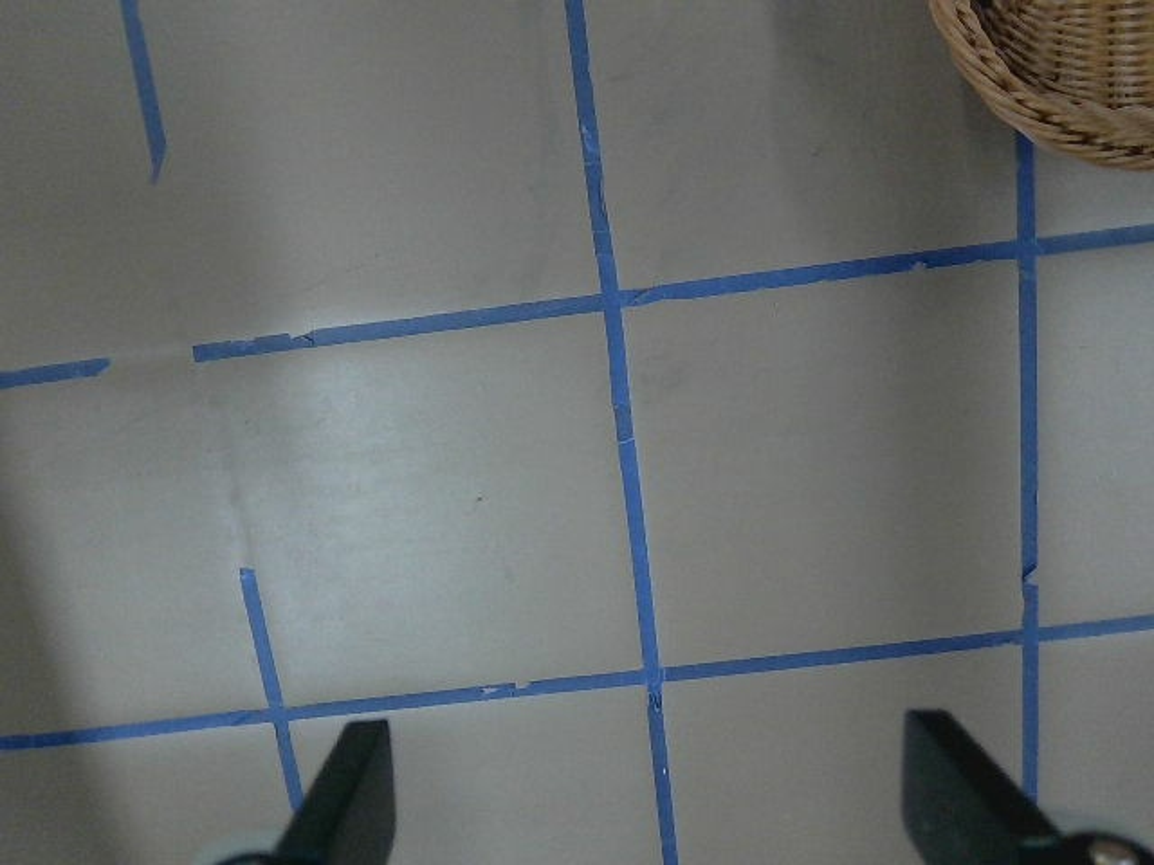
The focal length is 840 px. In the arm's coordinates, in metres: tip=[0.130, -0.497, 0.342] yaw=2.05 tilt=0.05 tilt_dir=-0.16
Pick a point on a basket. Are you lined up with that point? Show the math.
Basket: pixel (1064, 67)
Where the gripper would land: (617, 444)
Error right in the picture ≈ 0.239 m
Error up in the picture ≈ 0.202 m
Picture right, in the arm's axes = (cos(yaw), sin(yaw)) = (cos(2.05), sin(2.05)) = (-0.461, 0.887)
Picture up, in the arm's axes = (-sin(yaw), cos(yaw)) = (-0.887, -0.461)
Move = error right · picture right + error up · picture up = 0.239 · (-0.461, 0.887) + 0.202 · (-0.887, -0.461) = (-0.289, 0.119) m
Target = tip + move = (0.130, -0.497) + (-0.289, 0.119) = (-0.159, -0.378) m
Length of the move = √((-0.289)² + 0.119²) = 0.313 m
Lined up (within 0.02 m)? 0.313 ≥ 0.02, so no
